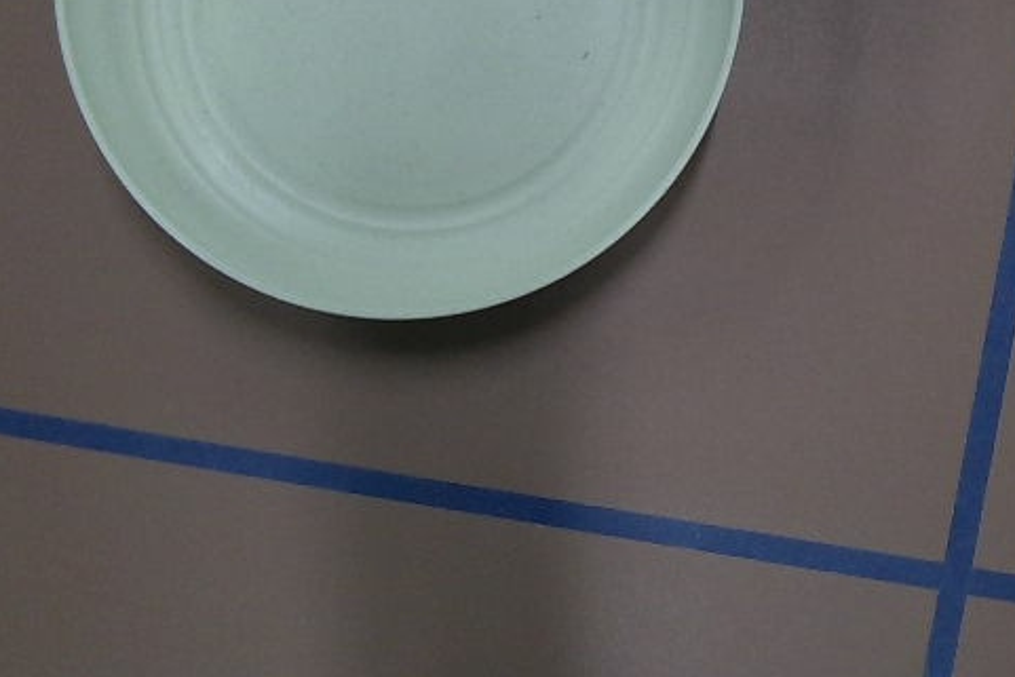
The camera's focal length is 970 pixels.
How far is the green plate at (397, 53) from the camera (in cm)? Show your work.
Physical size ≈ 22.1 cm
Edge pixels: (66, 60), (731, 60)
Apparent size = 731 - 66 = 665 px
Distance from the camera = focal length · physical size / apparent size = 970 · 22.1 / 665 = 32.2 cm
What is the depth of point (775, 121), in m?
0.349
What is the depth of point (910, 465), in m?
0.351
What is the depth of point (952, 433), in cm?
35.1
